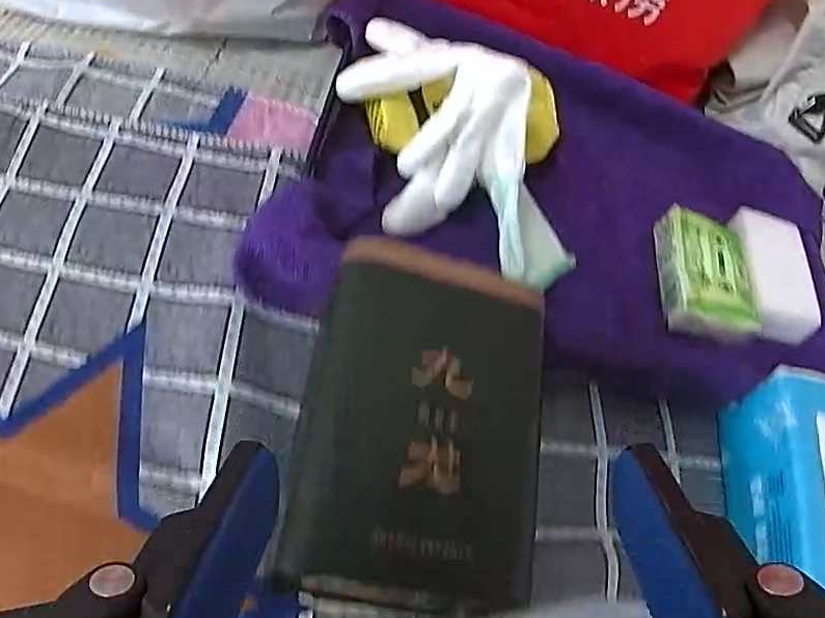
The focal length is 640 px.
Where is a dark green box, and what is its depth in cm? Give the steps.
Pixel: (424, 431)
Opposite edges: (300, 408), (539, 454)
Span in pixels = sqrt((539 - 300)^2 + (454 - 408)^2) = 243 px
Actual span ≈ 7.9 cm
Depth = focal length * actual span / span in pixels = 640 * 7.9 / 243 = 20.8 cm
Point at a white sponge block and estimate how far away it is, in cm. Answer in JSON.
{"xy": [778, 265], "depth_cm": 35.8}
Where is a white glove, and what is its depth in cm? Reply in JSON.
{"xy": [456, 119], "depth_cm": 28.1}
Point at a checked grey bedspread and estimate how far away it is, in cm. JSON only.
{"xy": [61, 234], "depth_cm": 24.5}
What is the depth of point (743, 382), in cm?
29.8
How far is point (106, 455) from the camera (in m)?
0.208
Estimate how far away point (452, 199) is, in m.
0.285
